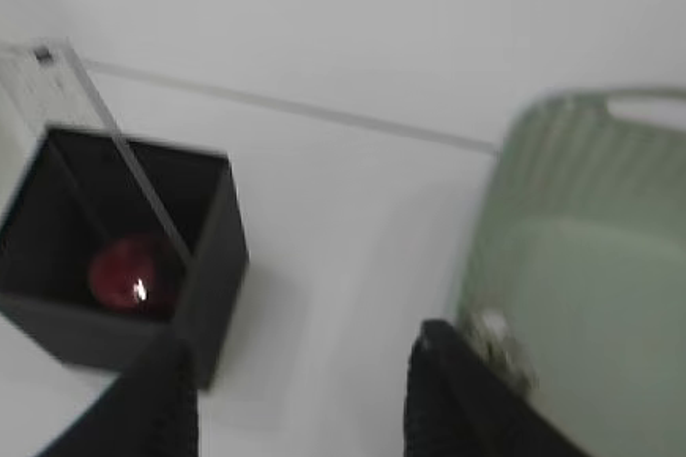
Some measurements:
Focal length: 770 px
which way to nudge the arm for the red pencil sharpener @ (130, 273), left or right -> Left.
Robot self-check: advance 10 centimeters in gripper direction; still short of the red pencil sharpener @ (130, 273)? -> Yes.
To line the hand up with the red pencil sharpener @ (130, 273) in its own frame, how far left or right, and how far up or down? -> 7.0 centimeters to the left / 10.3 centimeters down.
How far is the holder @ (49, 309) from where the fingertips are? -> 16.9 centimeters.
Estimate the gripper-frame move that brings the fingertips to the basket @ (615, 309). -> 15.4 centimeters to the right / 13.4 centimeters down / 20.6 centimeters forward.
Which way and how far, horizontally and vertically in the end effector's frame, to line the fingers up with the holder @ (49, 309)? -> 8.2 centimeters to the left / 7.6 centimeters down.
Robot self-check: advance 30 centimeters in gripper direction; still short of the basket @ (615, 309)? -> No.
